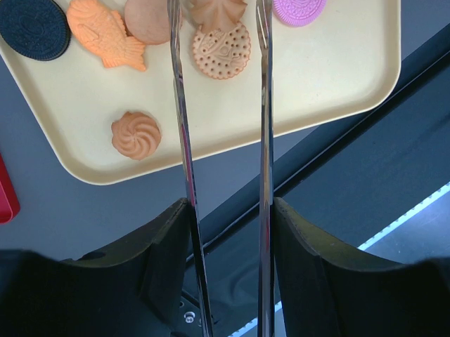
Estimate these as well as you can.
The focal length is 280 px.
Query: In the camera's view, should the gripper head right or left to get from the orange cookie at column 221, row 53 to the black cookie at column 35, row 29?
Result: Left
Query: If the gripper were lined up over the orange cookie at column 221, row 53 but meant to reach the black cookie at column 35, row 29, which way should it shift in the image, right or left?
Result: Left
